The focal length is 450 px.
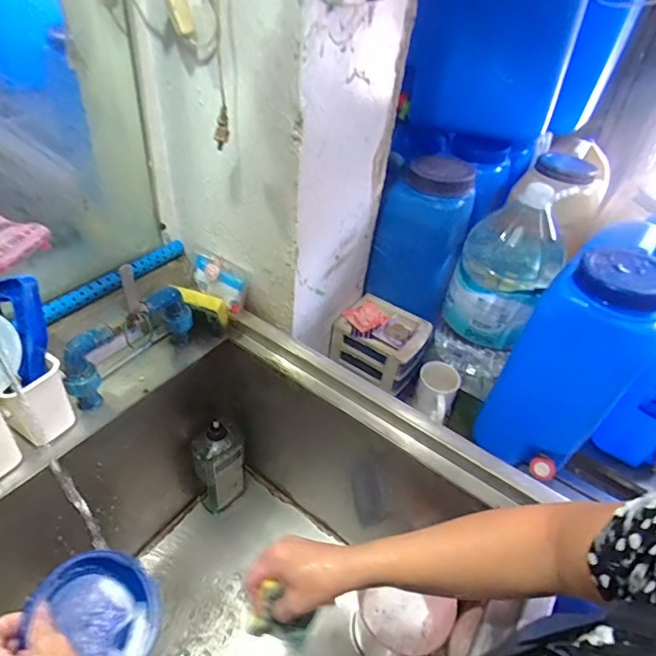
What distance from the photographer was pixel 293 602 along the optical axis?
1.459ft

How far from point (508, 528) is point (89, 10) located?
2.830 feet

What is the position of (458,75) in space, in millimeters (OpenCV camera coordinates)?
(268, -520, 927)

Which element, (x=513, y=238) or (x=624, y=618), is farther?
(x=513, y=238)

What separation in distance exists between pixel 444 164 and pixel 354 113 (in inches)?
11.17

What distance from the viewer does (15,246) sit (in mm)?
241

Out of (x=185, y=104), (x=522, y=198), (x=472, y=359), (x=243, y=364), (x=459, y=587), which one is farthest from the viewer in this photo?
(x=472, y=359)

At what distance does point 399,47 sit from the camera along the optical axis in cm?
63.5

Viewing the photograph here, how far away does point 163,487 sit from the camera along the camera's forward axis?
0.94 meters

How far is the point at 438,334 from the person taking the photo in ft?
3.82

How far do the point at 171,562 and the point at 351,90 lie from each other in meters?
0.87

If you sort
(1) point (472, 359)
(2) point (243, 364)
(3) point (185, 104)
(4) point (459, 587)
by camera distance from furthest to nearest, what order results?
1. (1) point (472, 359)
2. (2) point (243, 364)
3. (3) point (185, 104)
4. (4) point (459, 587)

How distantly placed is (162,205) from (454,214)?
540mm

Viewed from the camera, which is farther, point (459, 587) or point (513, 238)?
point (513, 238)

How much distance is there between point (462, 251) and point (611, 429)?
0.46 meters

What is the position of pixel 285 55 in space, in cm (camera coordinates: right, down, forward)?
(-4.7, -30.2, 49.9)

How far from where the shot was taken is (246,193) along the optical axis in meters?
0.65

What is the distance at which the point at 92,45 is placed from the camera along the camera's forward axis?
69.3cm

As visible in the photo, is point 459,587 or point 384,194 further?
point 384,194

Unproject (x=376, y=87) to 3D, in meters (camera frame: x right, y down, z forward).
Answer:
(0.069, -0.344, 0.644)

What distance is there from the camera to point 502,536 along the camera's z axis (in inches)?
16.63

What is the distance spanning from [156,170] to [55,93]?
88.0 centimetres

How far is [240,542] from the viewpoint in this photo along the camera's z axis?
0.95 m
